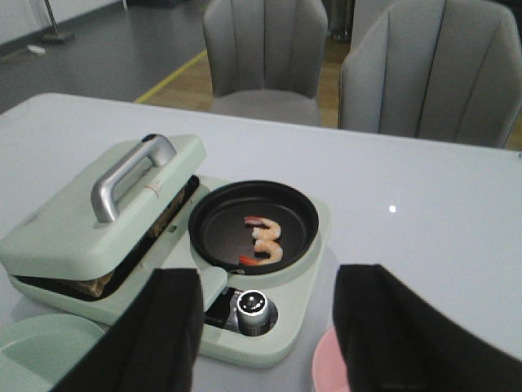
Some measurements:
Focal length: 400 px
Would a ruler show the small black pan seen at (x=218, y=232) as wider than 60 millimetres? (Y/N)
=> Y
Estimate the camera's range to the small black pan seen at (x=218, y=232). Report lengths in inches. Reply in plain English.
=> From where the picture was taken, the small black pan seen at (x=218, y=232) is about 20.3 inches away.
